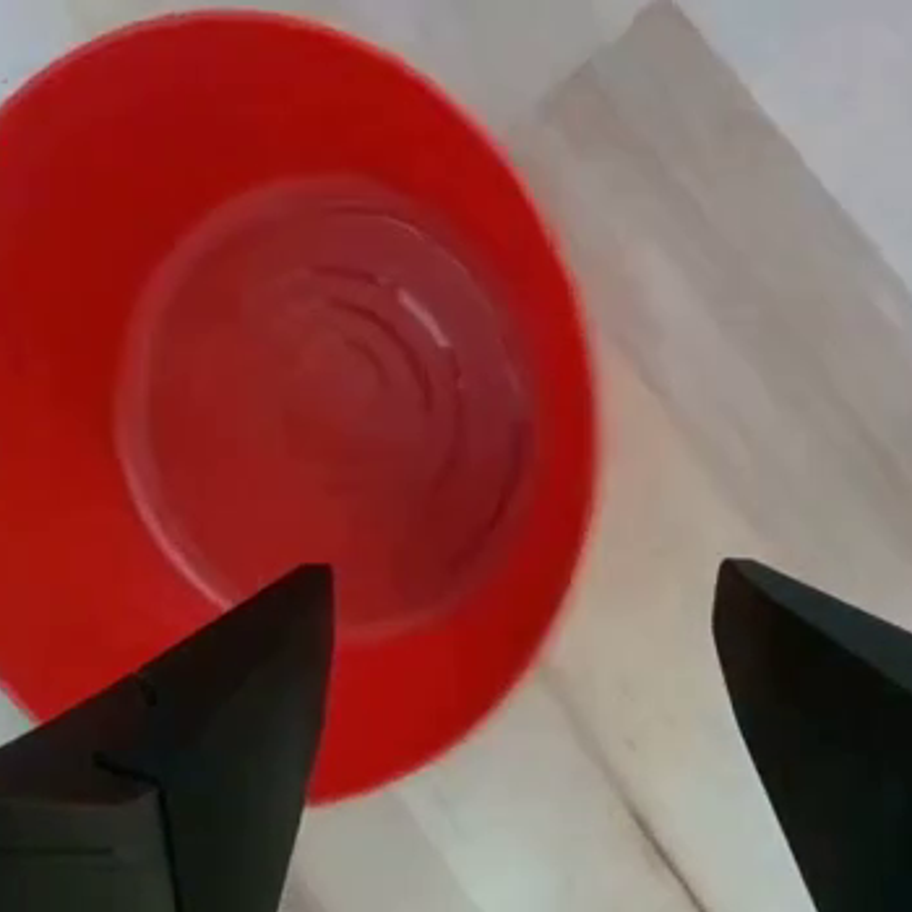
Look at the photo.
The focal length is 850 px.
side offset from the jaws to the small round red plastic bowl located at (214,105)	left by 51 mm
axial distance tip to the small round red plastic bowl located at (214,105)	52 mm
required vertical gripper shift to the small round red plastic bowl located at (214,105), wrist frame	up by 62 mm
